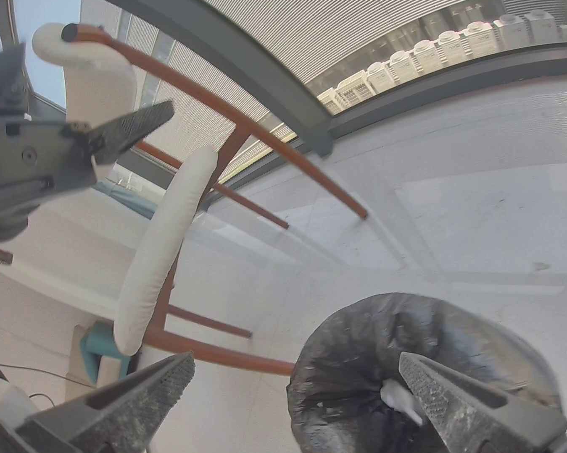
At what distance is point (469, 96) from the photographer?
0.459m

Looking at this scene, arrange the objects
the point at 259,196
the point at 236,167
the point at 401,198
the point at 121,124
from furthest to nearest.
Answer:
the point at 236,167
the point at 259,196
the point at 401,198
the point at 121,124

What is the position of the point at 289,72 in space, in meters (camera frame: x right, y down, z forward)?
(0.016, -0.596, 0.751)

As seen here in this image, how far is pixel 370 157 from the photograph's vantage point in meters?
0.669

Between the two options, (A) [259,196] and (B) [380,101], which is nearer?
(B) [380,101]

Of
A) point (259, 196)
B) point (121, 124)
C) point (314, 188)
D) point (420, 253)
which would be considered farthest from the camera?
point (259, 196)

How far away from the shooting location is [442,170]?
45.2 cm

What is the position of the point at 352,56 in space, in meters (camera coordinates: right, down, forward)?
(0.219, -0.586, 0.620)

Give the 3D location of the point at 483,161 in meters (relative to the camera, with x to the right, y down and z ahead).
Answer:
(0.452, -0.164, 0.374)

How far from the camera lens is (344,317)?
234 millimetres

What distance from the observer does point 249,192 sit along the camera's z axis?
132.8 centimetres

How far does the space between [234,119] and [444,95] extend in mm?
631

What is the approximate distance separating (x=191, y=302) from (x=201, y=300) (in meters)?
0.173

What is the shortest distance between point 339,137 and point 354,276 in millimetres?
594

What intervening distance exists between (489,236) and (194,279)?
152.9cm

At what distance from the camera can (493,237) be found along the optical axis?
0.305m

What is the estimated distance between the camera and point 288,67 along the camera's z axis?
74.1 cm

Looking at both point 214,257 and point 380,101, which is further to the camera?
point 214,257

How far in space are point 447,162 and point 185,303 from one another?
1.571 m

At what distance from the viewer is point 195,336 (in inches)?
40.64

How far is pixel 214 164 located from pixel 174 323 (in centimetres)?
143.4

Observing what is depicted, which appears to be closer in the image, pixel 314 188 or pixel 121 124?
pixel 121 124

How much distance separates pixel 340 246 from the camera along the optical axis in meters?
0.598
